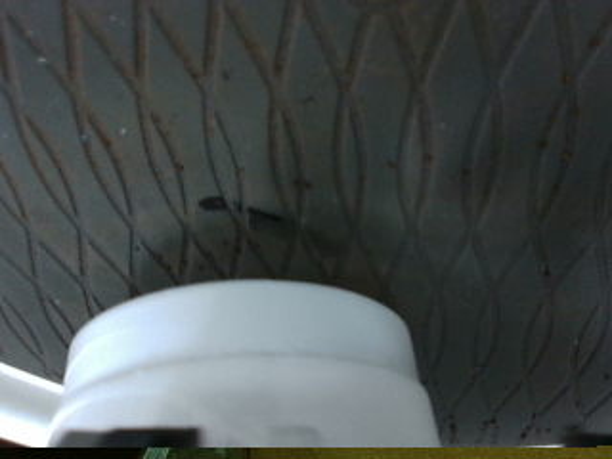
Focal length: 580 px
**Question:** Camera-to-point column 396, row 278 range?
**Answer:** Seen from the camera, point column 396, row 278 lies at a depth of 10.8 cm.

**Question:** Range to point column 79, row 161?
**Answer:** The camera's distance to point column 79, row 161 comes out to 9.5 cm.

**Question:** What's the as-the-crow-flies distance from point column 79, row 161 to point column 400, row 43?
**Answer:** As the crow flies, point column 79, row 161 to point column 400, row 43 is 5.5 cm.

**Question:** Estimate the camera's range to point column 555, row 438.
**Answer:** In this image, the depth of point column 555, row 438 is roughly 14.2 cm.

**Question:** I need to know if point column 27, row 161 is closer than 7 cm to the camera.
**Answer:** No.

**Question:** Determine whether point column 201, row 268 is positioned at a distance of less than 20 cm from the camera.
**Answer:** Yes.

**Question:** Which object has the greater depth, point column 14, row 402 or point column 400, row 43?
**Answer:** In this photo, of point column 14, row 402 and point column 400, row 43, the more distant one is point column 14, row 402.

